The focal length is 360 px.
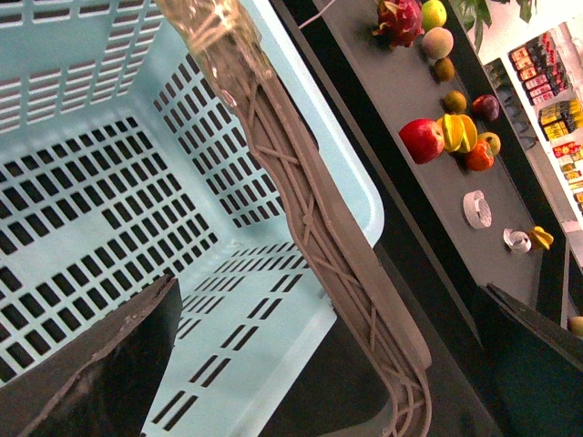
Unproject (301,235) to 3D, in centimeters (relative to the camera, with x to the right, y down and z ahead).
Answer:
(0.3, 0.4, 10.6)

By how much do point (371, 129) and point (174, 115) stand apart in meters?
0.40

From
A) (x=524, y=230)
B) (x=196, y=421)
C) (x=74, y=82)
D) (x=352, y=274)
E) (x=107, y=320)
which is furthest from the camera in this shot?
(x=524, y=230)

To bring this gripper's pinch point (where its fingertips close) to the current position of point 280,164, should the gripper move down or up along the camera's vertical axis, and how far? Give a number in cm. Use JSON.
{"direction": "up", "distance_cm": 3.5}

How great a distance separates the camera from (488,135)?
41.41 inches

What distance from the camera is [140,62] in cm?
35.2

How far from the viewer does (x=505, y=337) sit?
0.09 m

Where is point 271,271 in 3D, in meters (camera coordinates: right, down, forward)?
(-0.018, 0.044, 0.331)

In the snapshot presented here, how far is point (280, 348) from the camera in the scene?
0.23 meters

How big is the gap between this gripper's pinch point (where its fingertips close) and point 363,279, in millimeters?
11

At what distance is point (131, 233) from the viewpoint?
14.50 inches

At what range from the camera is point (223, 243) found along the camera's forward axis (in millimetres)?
436

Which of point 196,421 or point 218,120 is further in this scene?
point 218,120

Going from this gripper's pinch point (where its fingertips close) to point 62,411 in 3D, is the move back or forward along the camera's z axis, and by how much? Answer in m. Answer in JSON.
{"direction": "back", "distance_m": 0.046}

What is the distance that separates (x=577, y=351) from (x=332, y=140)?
25.4cm

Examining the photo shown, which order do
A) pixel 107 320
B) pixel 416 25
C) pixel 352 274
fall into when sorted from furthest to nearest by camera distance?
pixel 416 25 → pixel 352 274 → pixel 107 320

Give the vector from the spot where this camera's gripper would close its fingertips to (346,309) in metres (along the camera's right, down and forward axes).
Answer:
(0.007, 0.008, 0.010)

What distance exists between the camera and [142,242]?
37.4 cm

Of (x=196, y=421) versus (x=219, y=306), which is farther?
(x=219, y=306)

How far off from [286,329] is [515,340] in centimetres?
17.3

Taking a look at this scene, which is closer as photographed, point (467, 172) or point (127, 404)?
point (127, 404)

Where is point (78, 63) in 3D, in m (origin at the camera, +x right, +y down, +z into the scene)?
(-0.173, -0.130, 0.293)

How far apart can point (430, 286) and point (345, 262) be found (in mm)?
609

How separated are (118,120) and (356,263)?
365 millimetres

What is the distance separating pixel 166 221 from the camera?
0.40m

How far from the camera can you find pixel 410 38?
0.87 m

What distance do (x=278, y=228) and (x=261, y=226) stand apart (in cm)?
2.3
